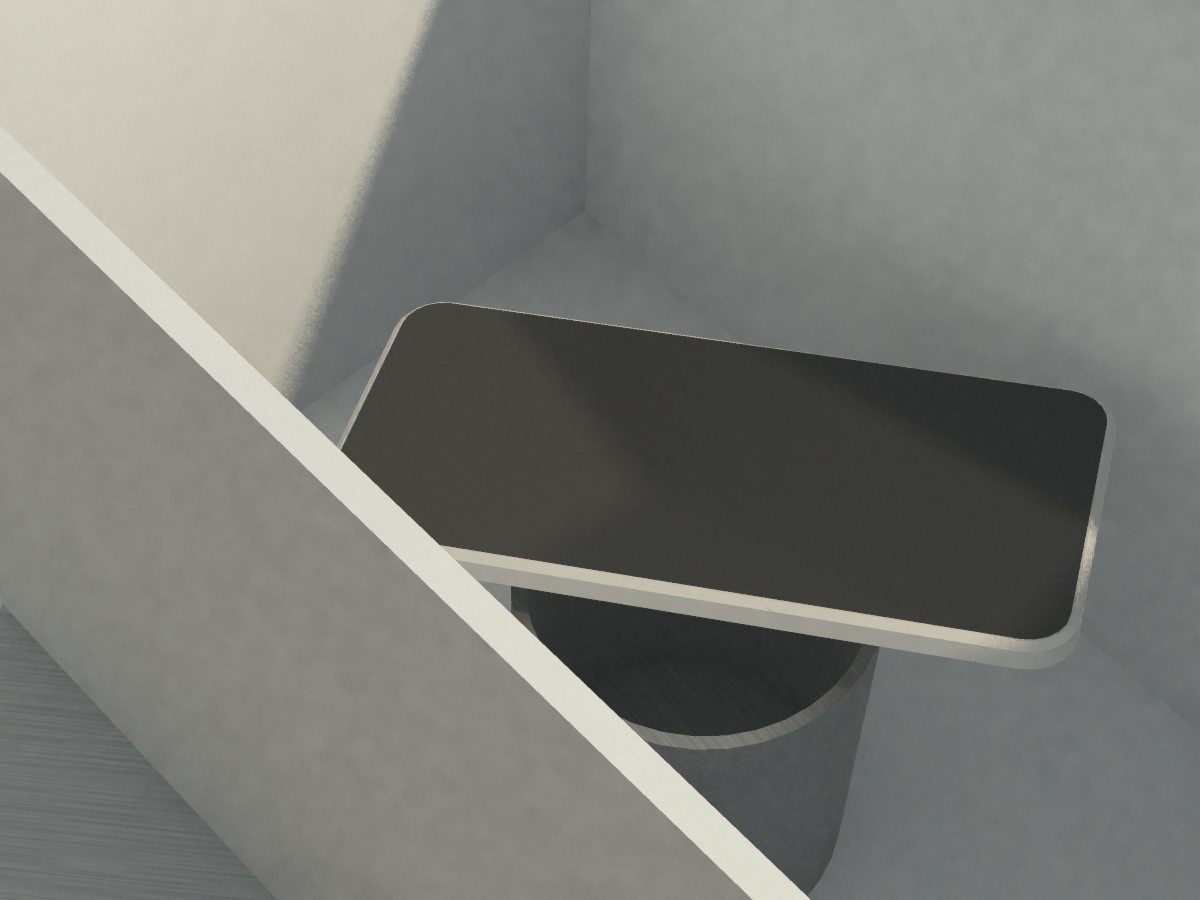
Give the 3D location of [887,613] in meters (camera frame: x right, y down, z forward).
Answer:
(0.057, 0.032, 0.523)

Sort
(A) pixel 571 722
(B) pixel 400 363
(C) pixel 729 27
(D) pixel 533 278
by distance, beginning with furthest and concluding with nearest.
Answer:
(D) pixel 533 278 → (C) pixel 729 27 → (B) pixel 400 363 → (A) pixel 571 722

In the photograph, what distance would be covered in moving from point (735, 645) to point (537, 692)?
242mm

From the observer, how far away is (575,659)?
636 millimetres

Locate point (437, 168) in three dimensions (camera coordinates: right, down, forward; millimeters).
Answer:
(-41, -71, 669)

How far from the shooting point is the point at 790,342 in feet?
2.275

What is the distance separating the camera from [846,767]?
1.913 feet

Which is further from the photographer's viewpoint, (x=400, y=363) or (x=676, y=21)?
(x=676, y=21)

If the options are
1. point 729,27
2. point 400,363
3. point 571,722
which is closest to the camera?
point 571,722

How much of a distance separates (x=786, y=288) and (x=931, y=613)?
174 millimetres

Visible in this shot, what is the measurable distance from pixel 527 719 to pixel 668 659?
0.786ft

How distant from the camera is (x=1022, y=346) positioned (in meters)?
0.612

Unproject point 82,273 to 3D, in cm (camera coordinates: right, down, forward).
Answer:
(-8.9, -3.1, 45.9)

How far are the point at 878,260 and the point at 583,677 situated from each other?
124 millimetres

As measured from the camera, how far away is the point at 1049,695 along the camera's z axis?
0.656 m

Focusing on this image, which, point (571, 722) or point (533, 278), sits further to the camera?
point (533, 278)

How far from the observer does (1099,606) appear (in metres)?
0.652

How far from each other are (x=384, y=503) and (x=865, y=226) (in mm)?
239

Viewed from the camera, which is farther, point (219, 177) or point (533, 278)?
point (533, 278)

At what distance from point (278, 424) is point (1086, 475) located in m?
0.192

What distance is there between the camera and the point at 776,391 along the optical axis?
1.876 feet

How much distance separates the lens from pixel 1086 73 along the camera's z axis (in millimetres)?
537

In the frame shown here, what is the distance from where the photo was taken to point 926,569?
0.531 m
